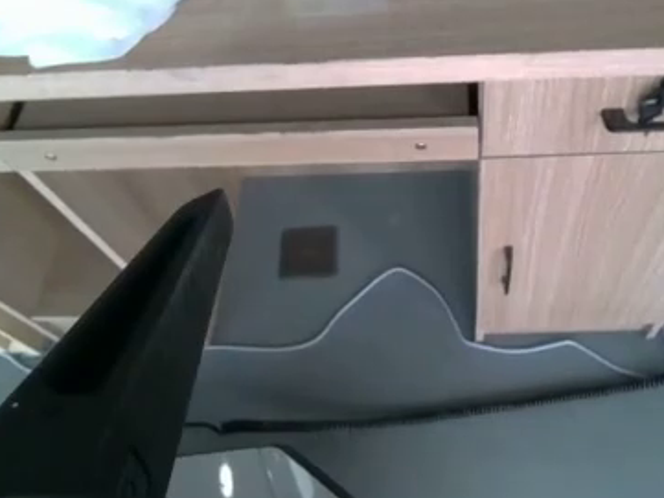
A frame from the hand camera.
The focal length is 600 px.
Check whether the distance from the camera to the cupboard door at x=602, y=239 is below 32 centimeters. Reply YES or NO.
NO

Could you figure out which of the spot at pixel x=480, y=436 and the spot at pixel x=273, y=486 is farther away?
The spot at pixel x=480, y=436

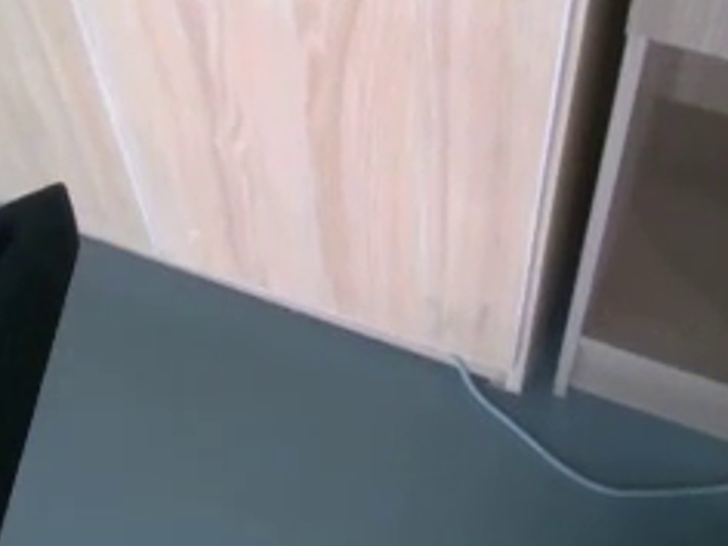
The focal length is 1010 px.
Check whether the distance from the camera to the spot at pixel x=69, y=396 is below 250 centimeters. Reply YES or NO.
YES

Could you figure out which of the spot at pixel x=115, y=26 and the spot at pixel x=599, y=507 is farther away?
The spot at pixel x=599, y=507

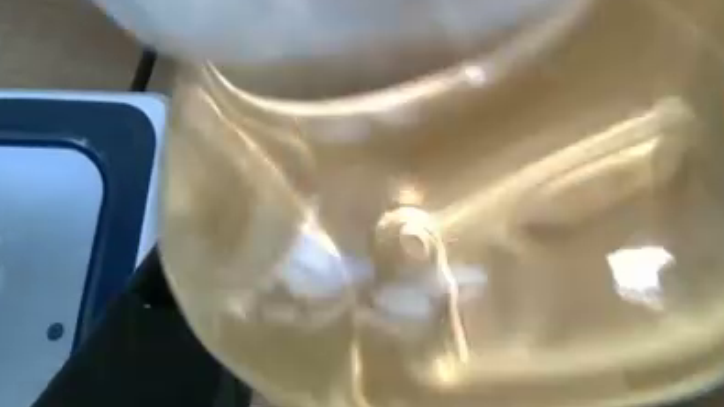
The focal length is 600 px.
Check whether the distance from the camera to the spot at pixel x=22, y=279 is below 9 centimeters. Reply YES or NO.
NO

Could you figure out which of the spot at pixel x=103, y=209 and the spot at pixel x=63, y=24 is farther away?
The spot at pixel x=63, y=24

